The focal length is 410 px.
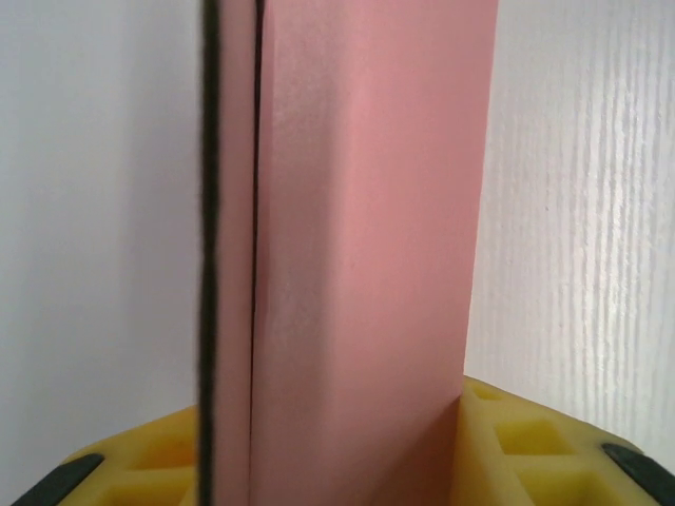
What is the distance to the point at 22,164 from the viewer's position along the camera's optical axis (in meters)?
0.196

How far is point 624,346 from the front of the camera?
163 millimetres

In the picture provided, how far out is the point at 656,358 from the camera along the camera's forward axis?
0.532 feet

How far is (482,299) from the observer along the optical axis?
0.556 ft

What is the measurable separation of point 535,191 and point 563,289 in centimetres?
4.1

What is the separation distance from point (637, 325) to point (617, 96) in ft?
0.295

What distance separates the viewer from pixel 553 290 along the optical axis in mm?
165

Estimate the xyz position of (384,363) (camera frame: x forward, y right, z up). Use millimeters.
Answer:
(68, 8, -18)

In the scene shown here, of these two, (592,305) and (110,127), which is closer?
(592,305)

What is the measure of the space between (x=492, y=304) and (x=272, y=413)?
128mm

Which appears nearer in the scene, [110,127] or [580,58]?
[580,58]

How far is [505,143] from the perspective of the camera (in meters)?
0.165

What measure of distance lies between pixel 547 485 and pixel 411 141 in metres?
0.054

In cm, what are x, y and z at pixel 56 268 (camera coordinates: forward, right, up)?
(19.7, -13.4, -0.7)

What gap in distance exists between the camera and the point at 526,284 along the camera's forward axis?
0.167m

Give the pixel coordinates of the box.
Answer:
[359,264]

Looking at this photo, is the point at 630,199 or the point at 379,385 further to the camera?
the point at 630,199

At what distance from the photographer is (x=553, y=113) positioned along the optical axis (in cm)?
16.2
